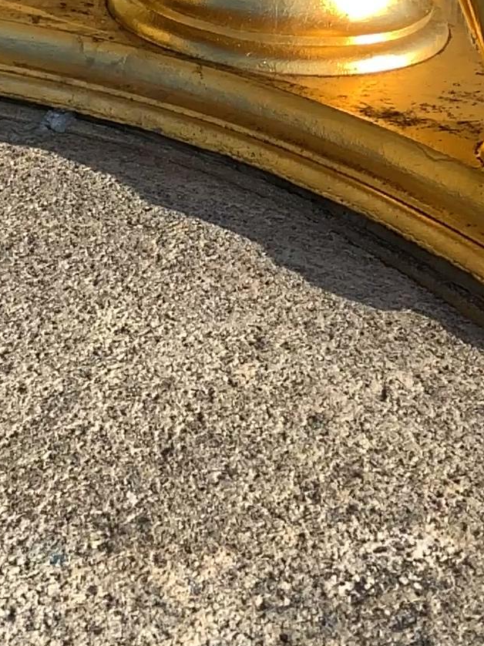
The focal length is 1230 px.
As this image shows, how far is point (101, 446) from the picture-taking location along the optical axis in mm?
700

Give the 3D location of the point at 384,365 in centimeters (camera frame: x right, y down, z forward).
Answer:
(9, 3, 80)

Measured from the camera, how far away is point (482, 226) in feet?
2.84

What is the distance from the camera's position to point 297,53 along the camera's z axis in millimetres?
1012

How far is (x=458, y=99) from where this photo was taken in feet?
3.30

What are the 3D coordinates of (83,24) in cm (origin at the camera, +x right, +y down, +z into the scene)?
(-14, -26, 106)

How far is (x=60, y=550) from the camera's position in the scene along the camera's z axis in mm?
631

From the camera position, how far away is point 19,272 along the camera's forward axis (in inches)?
33.1

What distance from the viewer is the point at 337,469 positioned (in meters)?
0.71

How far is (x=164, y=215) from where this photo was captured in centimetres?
93

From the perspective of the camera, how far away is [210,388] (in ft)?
2.48
